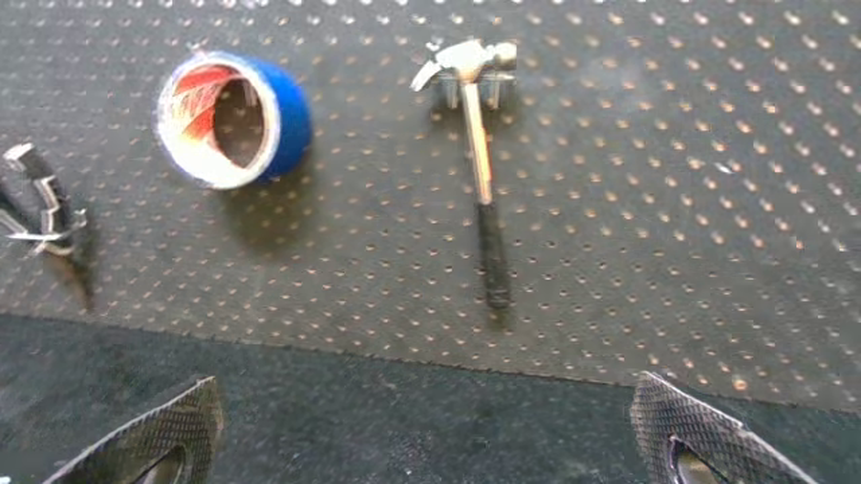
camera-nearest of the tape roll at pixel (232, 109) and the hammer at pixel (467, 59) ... The hammer.
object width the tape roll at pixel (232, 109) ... 0.105 meters.
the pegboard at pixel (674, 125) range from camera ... 0.287 meters.
